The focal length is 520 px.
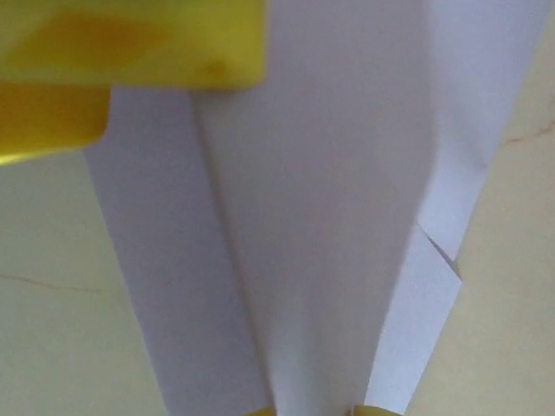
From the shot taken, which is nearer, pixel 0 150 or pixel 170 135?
pixel 0 150

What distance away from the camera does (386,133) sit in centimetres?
12.8

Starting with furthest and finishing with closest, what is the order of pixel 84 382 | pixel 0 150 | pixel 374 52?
pixel 374 52
pixel 84 382
pixel 0 150

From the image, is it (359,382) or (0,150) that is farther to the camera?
(359,382)

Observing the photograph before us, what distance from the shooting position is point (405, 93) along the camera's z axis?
0.131 metres

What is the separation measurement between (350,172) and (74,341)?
0.073 m

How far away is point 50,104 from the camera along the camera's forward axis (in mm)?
84

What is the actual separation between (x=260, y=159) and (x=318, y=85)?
2.4 centimetres

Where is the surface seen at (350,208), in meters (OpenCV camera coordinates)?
(0.017, 0.000, 0.123)

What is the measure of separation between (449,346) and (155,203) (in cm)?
7.5

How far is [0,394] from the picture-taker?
112mm

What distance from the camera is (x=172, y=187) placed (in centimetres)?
12.2

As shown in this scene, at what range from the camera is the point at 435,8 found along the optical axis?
137 mm

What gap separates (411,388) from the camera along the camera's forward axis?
113 mm

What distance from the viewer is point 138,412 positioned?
111mm

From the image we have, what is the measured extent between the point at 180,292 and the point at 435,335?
59 mm

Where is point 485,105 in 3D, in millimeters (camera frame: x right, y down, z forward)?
(53, -26, 131)

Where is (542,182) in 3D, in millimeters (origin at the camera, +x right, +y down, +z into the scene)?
(67, -7, 126)

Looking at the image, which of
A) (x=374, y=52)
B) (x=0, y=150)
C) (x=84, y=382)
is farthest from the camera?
(x=374, y=52)

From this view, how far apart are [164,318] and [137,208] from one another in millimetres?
26

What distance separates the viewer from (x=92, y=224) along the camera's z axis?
12.1 centimetres
